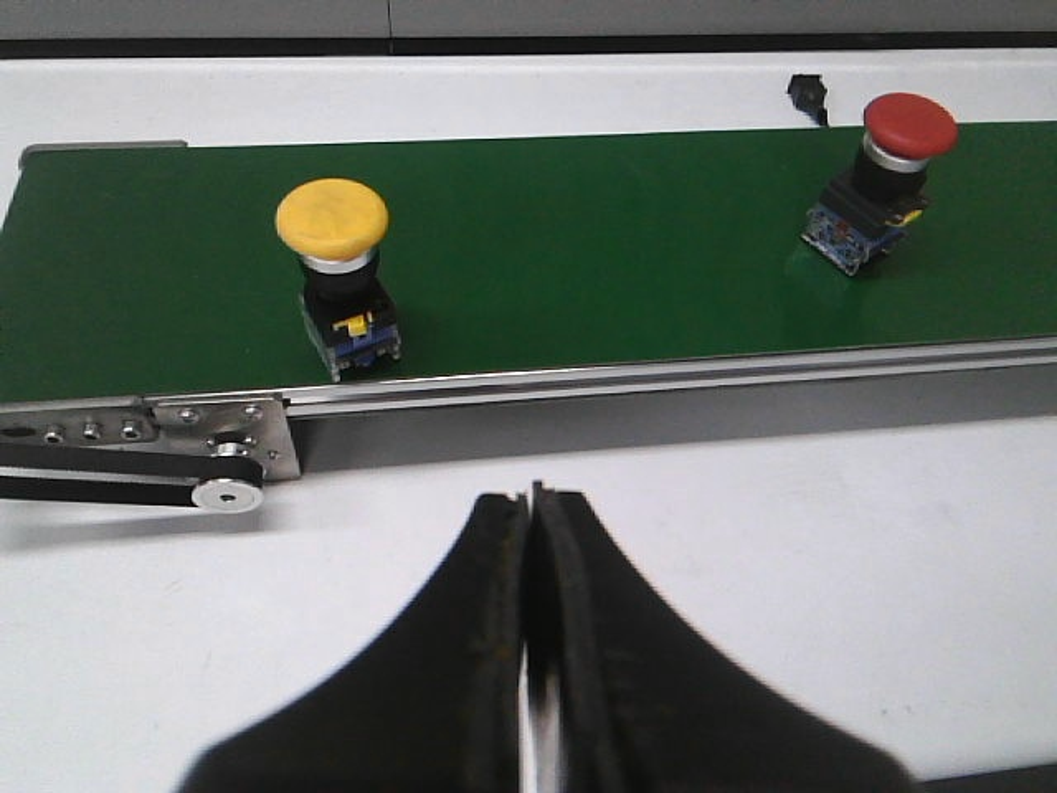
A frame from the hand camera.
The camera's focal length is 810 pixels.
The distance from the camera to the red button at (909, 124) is 13.1 inches.
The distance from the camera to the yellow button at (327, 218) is 11.1 inches.
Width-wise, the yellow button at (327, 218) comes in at 1.5 inches.
